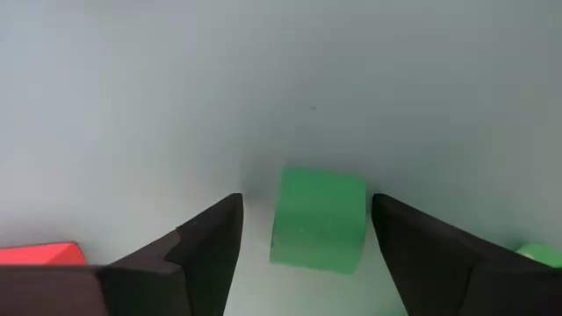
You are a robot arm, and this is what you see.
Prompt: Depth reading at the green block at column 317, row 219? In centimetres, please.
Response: About 9.1 cm

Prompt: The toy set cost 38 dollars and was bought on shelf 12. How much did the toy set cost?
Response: The toy set cost 38 dollars.

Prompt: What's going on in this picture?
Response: A green block sits on a pale grey surface between two dark gripper fingers, with part of a red object at the left edge and part of another green object at the right.

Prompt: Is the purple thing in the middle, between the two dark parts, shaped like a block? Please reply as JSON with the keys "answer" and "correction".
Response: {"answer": "yes, it is block-shaped", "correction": "it is green, not purple"}

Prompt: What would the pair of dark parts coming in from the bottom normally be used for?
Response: Gripping and picking things up

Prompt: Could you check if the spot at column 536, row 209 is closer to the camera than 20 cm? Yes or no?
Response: Yes

